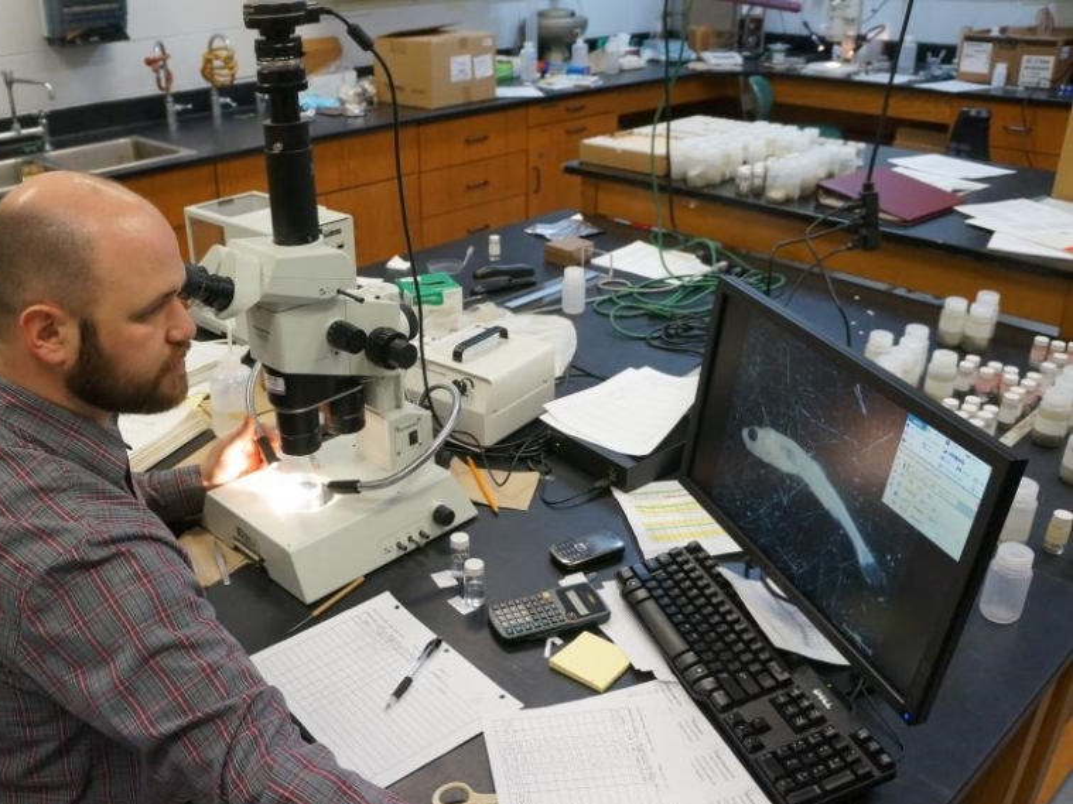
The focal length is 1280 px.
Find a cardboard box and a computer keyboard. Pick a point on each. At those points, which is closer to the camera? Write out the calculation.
Cardboard box: pixel (437, 67), depth: about 391.6 cm
Computer keyboard: pixel (752, 686), depth: about 146.5 cm
Depths: 146.5 < 391.6
Closer to the camera: computer keyboard
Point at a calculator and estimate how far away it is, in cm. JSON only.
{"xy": [547, 612], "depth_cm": 160.3}
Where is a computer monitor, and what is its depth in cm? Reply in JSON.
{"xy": [846, 492], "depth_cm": 143.0}
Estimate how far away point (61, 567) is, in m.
1.29
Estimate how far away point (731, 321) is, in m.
1.62
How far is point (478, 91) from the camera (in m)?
4.11
